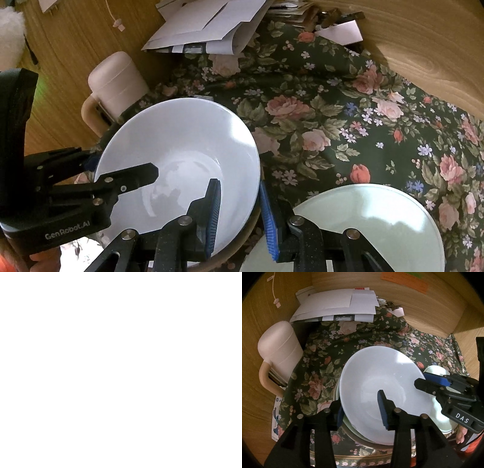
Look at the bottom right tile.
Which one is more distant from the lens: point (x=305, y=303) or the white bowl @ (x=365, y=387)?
Point (x=305, y=303).

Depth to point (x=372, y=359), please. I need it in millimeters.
144 millimeters.

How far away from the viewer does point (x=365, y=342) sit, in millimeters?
274 millimeters.

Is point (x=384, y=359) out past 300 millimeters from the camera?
No.

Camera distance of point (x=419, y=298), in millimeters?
255 millimeters.

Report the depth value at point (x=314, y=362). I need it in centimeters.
20.8 centimeters.

